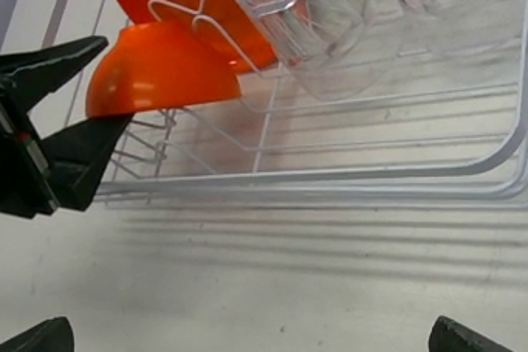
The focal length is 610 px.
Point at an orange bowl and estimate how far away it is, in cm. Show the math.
Pixel: (158, 65)
Opposite edges: (93, 74), (223, 57)
Span in pixels = sqrt((223 - 93)^2 + (74 - 57)^2) = 131 px
Real span ≈ 9.0 cm
Depth = focal length * real span / span in pixels = 610 * 9.0 / 131 = 41.9 cm
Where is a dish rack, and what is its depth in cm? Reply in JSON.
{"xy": [448, 131], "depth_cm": 37.1}
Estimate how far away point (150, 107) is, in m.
0.393
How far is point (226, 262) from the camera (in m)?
0.456
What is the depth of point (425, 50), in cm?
39.6
